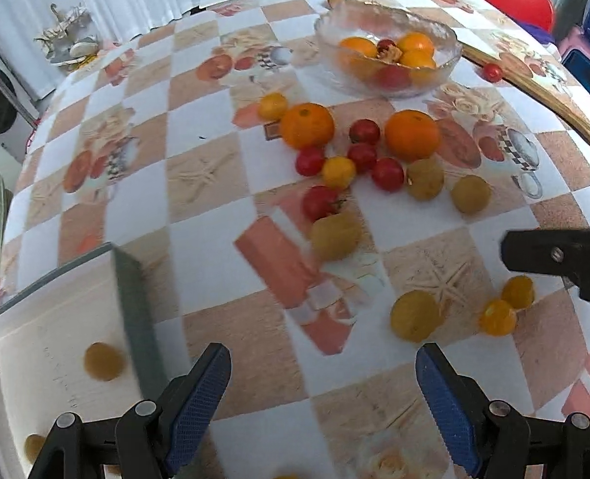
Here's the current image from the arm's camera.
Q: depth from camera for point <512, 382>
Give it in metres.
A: 0.131m
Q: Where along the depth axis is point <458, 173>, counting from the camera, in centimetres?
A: 19.3cm
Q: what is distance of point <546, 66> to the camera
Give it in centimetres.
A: 24.3cm
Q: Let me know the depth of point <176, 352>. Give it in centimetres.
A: 16.5cm
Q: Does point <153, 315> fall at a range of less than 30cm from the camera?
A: yes
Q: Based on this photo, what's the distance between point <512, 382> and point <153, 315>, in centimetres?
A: 22.9cm
